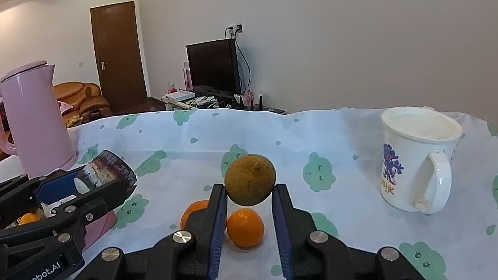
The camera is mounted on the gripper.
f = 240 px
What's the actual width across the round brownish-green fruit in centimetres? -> 2.5 centimeters
